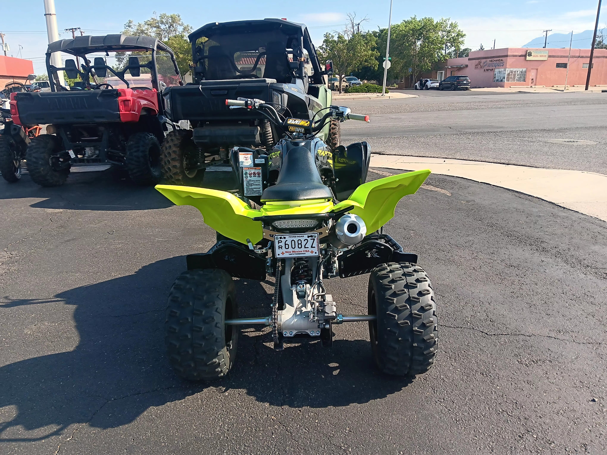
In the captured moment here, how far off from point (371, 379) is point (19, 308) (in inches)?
128

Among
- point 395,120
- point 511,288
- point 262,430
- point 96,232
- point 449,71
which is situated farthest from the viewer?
point 449,71

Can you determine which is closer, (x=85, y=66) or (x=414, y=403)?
(x=414, y=403)

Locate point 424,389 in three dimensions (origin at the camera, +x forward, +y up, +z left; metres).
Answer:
(2.90, -1.04, -0.78)

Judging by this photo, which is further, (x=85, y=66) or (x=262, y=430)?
(x=85, y=66)

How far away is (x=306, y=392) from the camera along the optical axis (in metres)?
2.90

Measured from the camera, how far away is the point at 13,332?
3686 mm

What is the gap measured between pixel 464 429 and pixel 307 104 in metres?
5.79

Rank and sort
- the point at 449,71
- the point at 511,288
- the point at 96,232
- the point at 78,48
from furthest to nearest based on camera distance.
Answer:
the point at 449,71 → the point at 78,48 → the point at 96,232 → the point at 511,288

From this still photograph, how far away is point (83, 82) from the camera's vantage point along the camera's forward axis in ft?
30.3

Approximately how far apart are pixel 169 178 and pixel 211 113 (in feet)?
4.55

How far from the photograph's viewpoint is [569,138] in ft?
44.4

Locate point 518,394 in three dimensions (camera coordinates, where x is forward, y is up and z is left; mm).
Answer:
(2842, -1053, -1354)

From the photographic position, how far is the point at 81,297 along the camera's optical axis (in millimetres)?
4332

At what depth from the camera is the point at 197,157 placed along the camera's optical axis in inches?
317

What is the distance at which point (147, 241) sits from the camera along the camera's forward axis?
5797mm

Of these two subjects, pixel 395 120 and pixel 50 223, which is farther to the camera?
pixel 395 120

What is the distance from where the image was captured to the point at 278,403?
2814 mm

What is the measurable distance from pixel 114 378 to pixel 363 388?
5.54ft

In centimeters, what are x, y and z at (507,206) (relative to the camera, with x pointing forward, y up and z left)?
(702, 33, -317)

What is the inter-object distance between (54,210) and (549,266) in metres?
7.15

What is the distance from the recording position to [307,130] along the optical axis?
13.5ft

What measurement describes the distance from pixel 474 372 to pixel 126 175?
8699mm
